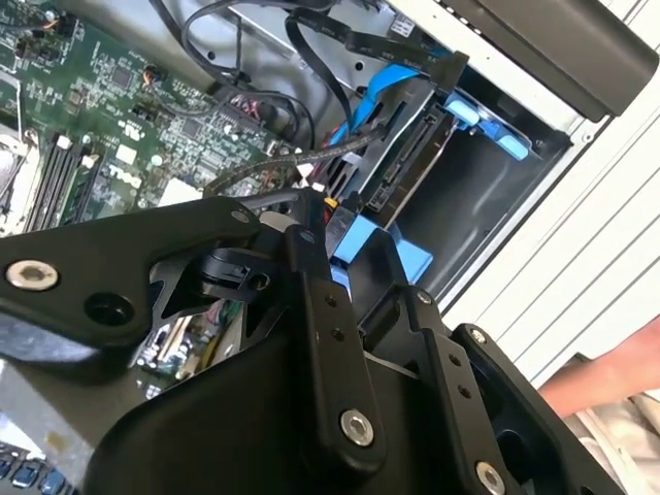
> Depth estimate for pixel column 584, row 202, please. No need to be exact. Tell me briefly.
Depth: 38 centimetres.
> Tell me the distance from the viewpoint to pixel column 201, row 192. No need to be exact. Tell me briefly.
Close to 34 centimetres.
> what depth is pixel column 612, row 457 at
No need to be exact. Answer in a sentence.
It's about 58 centimetres away.
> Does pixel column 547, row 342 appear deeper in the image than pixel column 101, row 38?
yes
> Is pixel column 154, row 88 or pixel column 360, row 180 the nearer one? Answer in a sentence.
Pixel column 360, row 180 is the nearer one.
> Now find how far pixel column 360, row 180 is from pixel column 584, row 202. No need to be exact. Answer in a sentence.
It comes to 27 centimetres.
